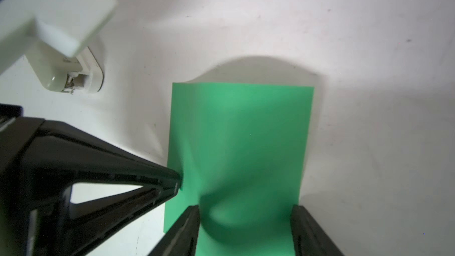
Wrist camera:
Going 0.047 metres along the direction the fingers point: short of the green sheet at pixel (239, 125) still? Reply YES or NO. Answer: NO
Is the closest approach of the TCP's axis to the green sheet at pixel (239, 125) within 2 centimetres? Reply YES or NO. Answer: NO
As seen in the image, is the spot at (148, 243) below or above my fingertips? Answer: below
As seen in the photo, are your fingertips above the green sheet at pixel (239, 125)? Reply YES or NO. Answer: NO
